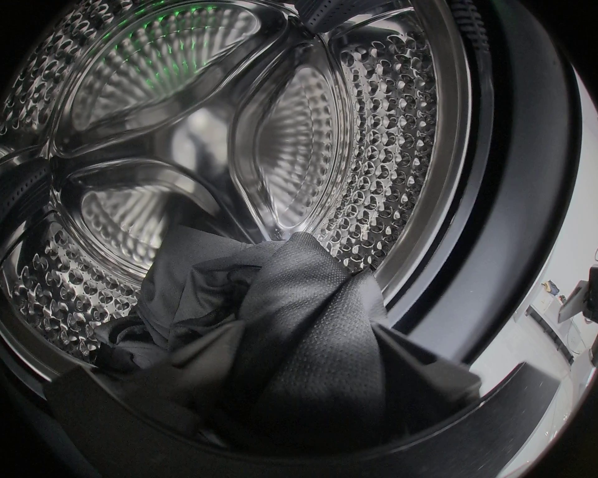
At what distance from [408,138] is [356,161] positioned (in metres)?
0.103

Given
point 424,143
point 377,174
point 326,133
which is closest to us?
point 424,143

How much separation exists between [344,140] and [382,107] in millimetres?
98

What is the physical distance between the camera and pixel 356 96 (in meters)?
0.202

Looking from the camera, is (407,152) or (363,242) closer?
(407,152)

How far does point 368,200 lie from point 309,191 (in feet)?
0.386

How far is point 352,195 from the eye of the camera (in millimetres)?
276

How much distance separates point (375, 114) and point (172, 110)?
10.64 inches

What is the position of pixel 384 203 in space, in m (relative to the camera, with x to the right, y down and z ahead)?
(0.130, -0.053, 0.224)

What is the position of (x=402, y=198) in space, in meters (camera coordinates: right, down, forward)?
(0.146, -0.056, 0.199)

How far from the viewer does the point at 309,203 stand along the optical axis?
323 mm

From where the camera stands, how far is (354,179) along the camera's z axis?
0.272 m

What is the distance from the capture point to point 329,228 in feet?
0.994

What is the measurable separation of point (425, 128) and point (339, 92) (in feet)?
0.551

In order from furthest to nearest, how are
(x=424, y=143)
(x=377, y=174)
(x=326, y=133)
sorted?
(x=326, y=133) > (x=377, y=174) > (x=424, y=143)

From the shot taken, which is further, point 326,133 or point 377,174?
point 326,133

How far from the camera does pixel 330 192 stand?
31.4 cm

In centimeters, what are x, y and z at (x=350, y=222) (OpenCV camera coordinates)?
(9.0, -2.7, 27.0)

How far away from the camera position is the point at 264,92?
0.164 meters

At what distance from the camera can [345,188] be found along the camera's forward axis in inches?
11.41

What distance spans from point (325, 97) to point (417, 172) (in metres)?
0.213

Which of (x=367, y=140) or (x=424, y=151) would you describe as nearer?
(x=424, y=151)

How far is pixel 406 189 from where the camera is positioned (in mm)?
193
